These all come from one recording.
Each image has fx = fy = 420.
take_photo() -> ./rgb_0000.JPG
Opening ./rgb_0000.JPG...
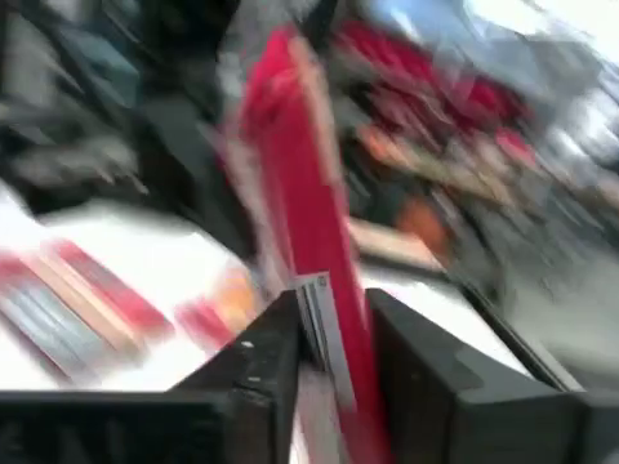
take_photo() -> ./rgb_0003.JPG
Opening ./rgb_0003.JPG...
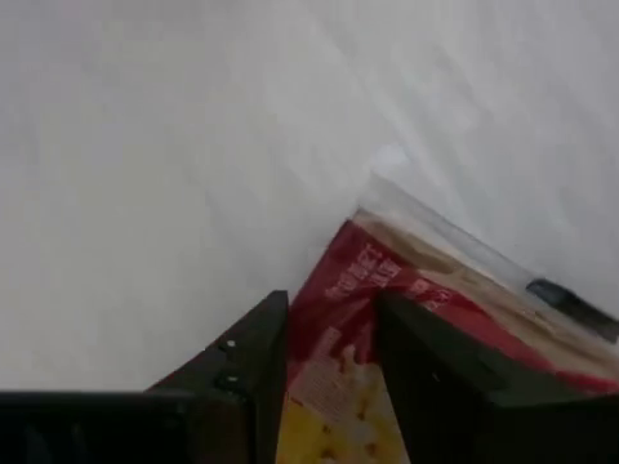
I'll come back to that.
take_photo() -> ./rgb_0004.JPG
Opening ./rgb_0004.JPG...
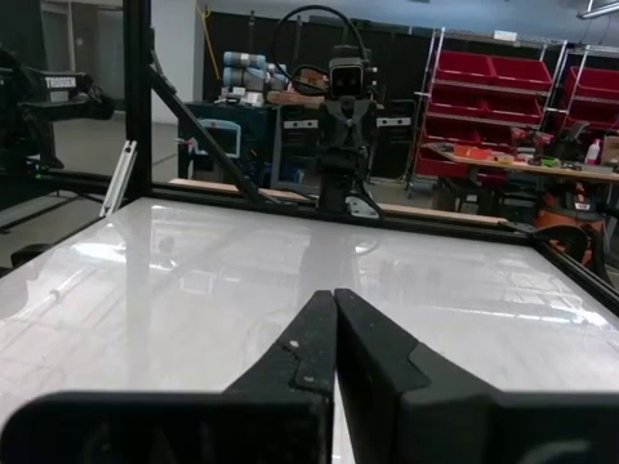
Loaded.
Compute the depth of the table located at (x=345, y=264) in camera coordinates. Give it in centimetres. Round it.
58 cm

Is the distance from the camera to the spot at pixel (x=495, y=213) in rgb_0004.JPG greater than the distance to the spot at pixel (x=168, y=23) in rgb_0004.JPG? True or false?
false

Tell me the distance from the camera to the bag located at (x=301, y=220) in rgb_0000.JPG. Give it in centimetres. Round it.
8 cm

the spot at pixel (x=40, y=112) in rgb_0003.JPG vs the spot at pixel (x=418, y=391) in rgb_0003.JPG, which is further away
the spot at pixel (x=40, y=112) in rgb_0003.JPG

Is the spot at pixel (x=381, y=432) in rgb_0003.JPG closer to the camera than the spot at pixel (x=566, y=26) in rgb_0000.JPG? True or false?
true

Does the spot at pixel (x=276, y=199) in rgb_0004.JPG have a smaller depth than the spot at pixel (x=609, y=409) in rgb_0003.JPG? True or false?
false

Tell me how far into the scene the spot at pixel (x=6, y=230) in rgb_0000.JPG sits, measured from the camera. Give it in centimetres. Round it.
42 cm

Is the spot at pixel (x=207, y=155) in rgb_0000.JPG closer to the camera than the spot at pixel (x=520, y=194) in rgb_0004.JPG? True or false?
true

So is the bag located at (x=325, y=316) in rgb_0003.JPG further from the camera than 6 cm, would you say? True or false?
true

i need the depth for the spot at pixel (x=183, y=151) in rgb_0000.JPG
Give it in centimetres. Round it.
18 cm

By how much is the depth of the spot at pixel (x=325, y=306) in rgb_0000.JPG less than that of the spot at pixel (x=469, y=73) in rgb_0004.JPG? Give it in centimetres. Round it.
346 cm

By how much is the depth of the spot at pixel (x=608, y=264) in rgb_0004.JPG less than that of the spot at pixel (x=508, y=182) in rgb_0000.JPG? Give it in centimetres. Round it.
51 cm

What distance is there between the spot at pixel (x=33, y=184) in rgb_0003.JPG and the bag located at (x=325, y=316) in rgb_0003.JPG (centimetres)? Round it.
10 cm

